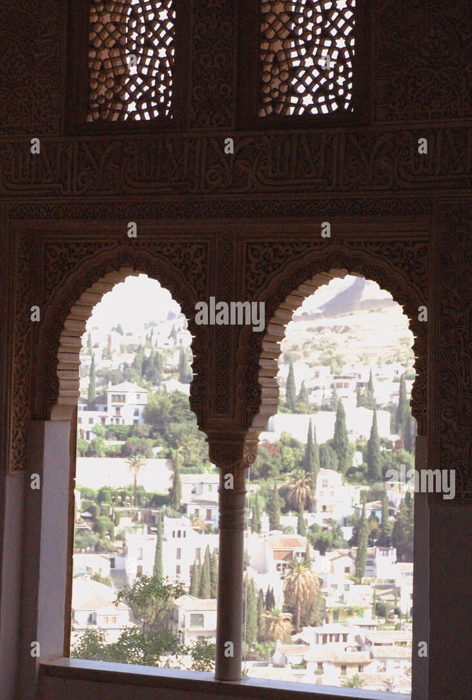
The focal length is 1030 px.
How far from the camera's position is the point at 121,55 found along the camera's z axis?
499cm

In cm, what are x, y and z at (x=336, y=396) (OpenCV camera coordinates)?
(57, 27, 593)

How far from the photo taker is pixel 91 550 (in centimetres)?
578

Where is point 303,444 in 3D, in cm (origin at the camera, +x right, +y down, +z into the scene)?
(39, 54, 594)

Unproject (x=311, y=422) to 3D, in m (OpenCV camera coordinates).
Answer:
(0.43, 0.42, 5.94)

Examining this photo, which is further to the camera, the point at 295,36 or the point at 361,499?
the point at 361,499

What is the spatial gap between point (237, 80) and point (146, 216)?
29.3 inches

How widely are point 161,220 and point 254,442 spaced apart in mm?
1119

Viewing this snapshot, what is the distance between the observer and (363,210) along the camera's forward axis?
452 centimetres

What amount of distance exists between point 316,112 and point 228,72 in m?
0.44

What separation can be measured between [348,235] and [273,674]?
231 centimetres

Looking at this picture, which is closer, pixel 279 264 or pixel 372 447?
pixel 279 264

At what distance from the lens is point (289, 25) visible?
4752 mm

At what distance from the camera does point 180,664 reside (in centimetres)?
537

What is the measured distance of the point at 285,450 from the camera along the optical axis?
5997mm

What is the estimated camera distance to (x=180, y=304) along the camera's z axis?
4865 mm

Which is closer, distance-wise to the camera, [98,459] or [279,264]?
[279,264]

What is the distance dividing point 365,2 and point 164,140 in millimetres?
1094

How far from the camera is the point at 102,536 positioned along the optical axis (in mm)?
5888

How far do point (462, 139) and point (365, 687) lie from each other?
8.87 ft

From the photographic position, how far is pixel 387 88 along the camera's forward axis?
449 cm
